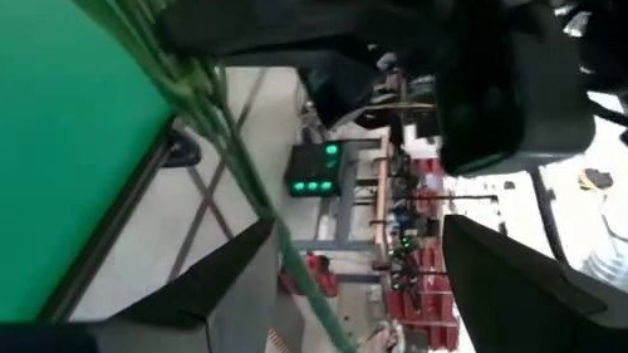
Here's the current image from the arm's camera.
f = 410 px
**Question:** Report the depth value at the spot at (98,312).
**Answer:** About 5.2ft.

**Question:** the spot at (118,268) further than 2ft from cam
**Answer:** Yes.

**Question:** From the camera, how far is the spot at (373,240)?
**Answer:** About 11.0ft.

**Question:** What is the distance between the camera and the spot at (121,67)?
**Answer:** About 1.6ft.

